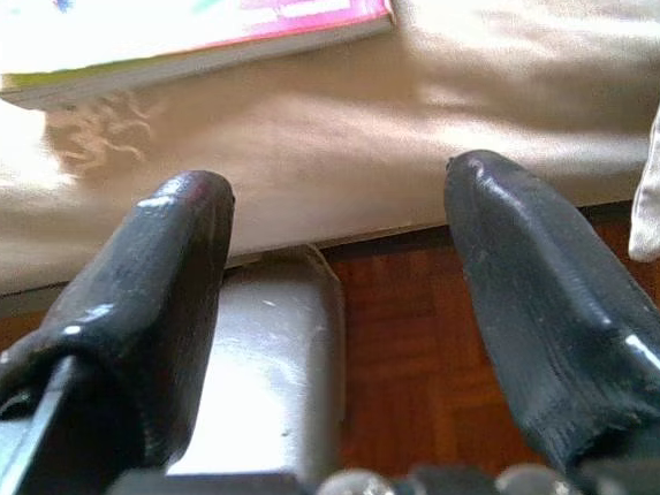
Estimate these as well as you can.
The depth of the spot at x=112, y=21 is 173 millimeters.
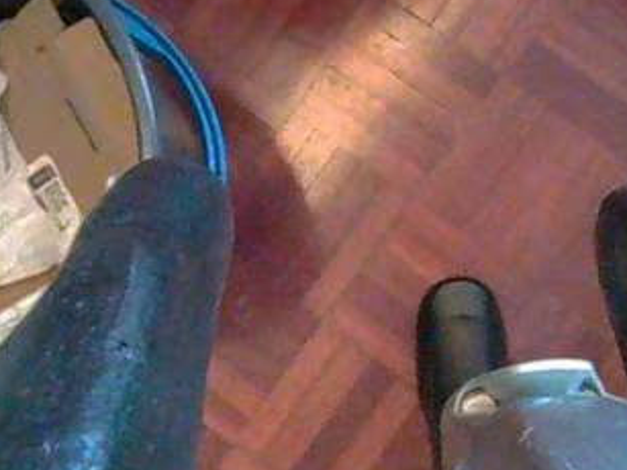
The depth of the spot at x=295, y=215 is 669 millimeters.
